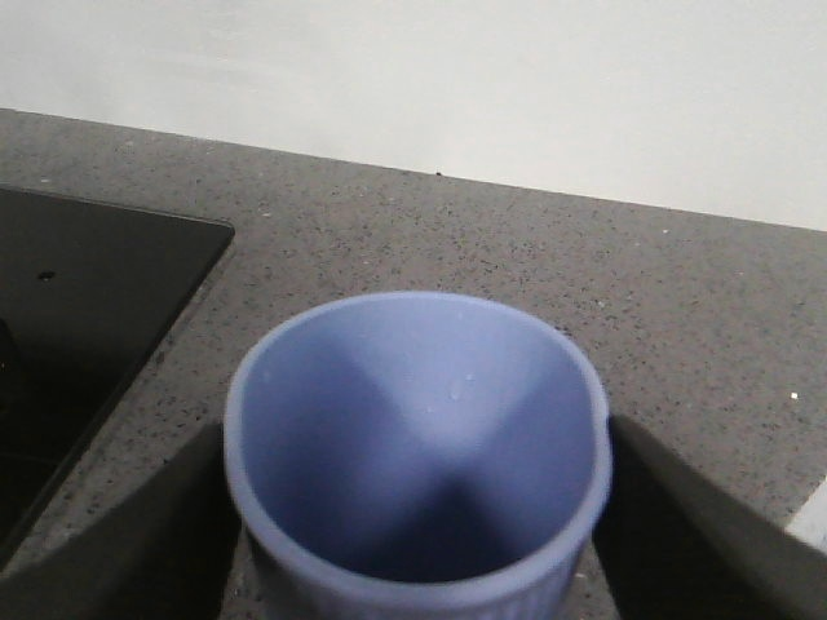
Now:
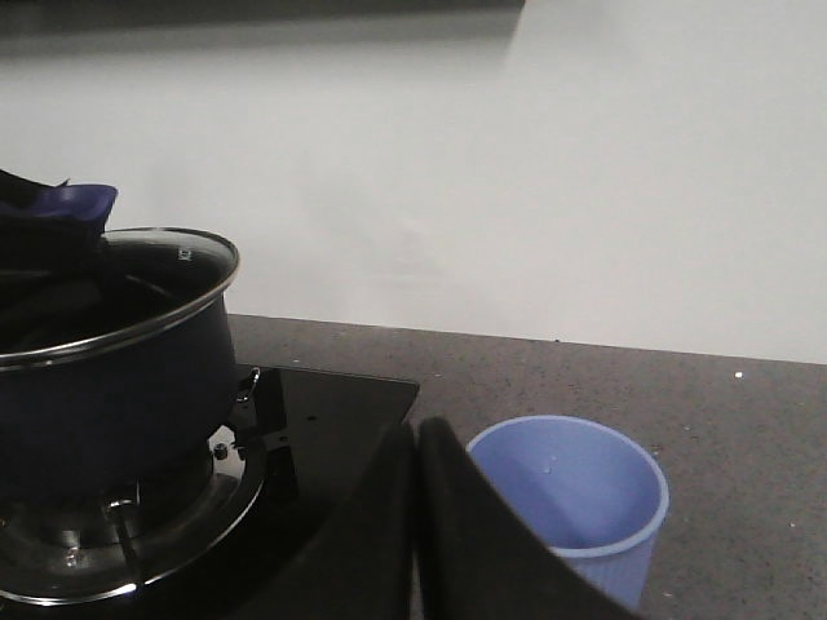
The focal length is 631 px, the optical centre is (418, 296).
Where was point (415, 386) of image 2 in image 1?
[229, 230]
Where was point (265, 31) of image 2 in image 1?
out of view
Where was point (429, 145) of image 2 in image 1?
out of view
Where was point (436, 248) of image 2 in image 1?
[270, 19]
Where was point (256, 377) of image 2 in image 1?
out of view
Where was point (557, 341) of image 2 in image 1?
[438, 175]
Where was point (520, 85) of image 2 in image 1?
out of view
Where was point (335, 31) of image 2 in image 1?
out of view
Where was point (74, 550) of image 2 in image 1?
out of view
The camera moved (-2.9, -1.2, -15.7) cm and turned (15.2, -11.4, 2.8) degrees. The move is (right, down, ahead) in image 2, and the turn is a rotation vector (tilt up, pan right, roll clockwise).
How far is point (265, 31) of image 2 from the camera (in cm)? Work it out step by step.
Match in image 1: out of view, so can't triangulate
Estimated depth ≈ 54.5 cm
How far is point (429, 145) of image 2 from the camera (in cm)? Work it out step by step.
Match in image 1: out of view, so can't triangulate
Estimated depth ≈ 54.3 cm
